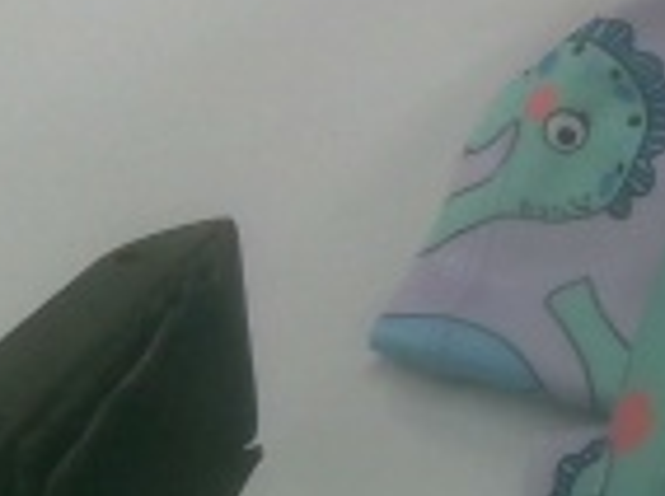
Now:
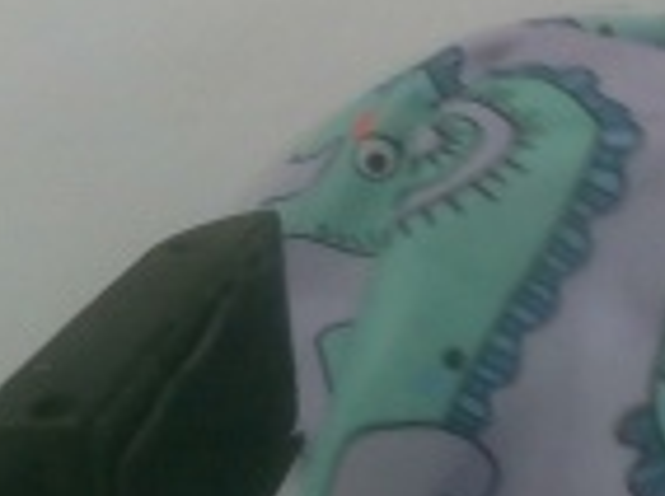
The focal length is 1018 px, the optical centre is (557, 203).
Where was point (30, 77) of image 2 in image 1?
[293, 3]
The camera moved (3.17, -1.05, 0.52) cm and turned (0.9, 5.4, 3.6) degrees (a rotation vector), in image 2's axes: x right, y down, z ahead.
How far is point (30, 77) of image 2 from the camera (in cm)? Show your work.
In image 1: (293, 3)
Lens distortion: small
Without the rotation = (293, 3) rotated by (-0.9, -5.4, -3.6) degrees = (177, 34)
Shift in x = 177 - 30 = 147 px
Pixels from centre = 177 - 557 = -380 px
Depth = (focal length * move right - pixels from centre * move ahead) / shift = (1018 * 3.17 - (-380) * 0.52) / 147 = (3227.06 - (-197.6)) / 147 = 3424.66 / 147 = 23.3 cm
